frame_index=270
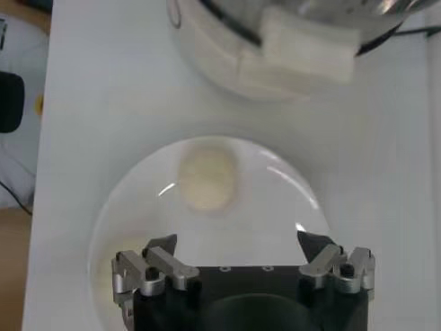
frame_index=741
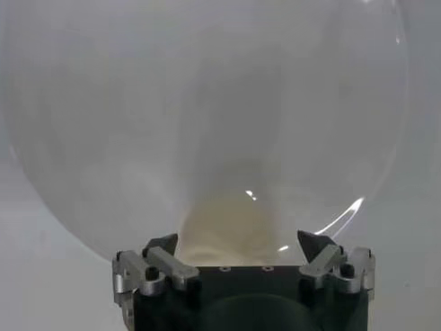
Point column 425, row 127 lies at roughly 10.6 inches from the camera.
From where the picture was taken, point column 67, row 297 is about 10.4 inches away.
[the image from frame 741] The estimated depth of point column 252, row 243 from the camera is 10.7 inches.
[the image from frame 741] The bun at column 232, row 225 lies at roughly 10.6 inches from the camera.
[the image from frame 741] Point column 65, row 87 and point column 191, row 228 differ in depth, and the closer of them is point column 65, row 87.
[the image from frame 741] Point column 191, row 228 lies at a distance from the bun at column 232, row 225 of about 1.5 inches.
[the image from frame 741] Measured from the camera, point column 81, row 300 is 10.5 inches away.
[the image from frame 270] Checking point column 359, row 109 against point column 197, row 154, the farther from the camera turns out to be point column 359, row 109.
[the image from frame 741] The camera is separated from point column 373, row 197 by 10.7 inches.
